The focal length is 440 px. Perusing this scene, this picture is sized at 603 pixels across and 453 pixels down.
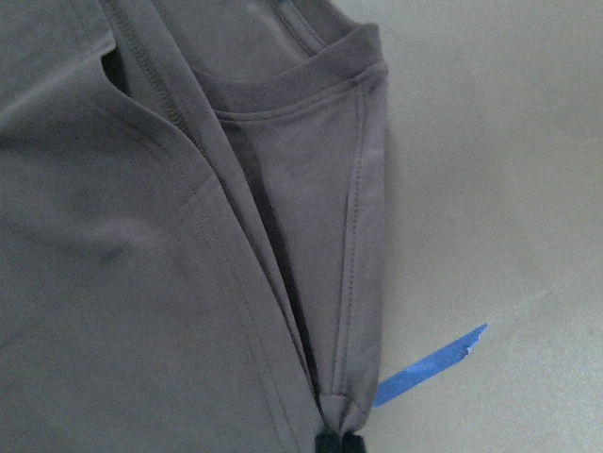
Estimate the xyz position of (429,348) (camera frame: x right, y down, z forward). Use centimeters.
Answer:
(6.4, 6.2, 22.0)

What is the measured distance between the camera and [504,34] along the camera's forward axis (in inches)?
8.42

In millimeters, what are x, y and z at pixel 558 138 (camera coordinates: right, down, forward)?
(125, -43, 213)

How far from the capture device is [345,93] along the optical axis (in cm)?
21.4

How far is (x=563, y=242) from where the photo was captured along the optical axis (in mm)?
214

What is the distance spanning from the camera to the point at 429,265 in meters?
0.219

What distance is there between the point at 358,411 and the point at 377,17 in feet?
0.603

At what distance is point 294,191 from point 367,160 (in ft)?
0.127

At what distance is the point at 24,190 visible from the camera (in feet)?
0.740

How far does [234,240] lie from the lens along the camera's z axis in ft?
0.704

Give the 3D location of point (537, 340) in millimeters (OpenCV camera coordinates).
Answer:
(117, 57, 216)

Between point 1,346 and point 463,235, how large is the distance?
245 mm

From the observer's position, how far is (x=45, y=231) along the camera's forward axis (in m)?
0.225

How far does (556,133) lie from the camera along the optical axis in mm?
213

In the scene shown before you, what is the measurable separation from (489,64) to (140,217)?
19.1 cm

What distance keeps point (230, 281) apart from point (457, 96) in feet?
0.475

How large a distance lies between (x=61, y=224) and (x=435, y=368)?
205 mm

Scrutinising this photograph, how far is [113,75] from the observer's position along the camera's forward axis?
22.2 centimetres
